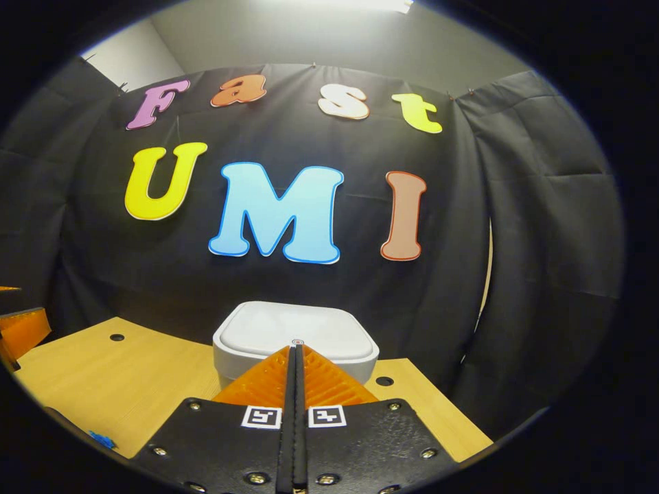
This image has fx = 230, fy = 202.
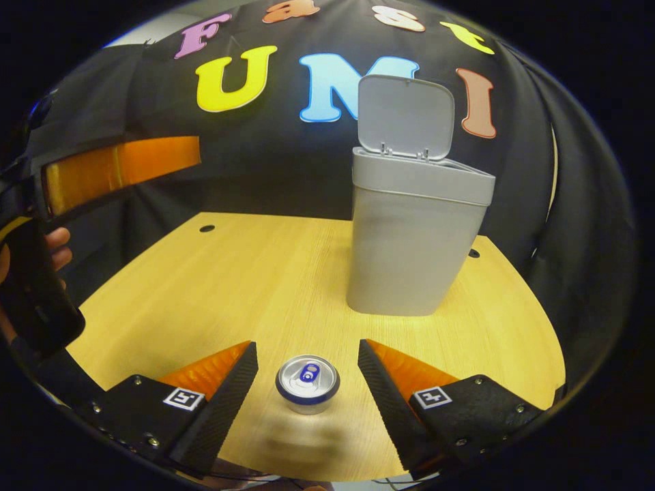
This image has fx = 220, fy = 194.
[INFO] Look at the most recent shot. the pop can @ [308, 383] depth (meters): 0.163
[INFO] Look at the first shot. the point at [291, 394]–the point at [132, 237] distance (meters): 0.737
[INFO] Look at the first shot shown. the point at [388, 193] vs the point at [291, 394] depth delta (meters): 0.527
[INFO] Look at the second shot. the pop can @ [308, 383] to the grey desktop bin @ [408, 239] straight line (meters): 0.232
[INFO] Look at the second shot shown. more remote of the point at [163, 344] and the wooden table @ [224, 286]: wooden table @ [224, 286]
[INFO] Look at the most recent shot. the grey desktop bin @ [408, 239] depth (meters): 0.283
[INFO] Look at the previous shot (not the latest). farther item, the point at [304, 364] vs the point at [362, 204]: point at [362, 204]
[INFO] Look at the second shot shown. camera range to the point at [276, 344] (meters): 0.297
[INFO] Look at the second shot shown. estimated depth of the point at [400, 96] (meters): 0.294
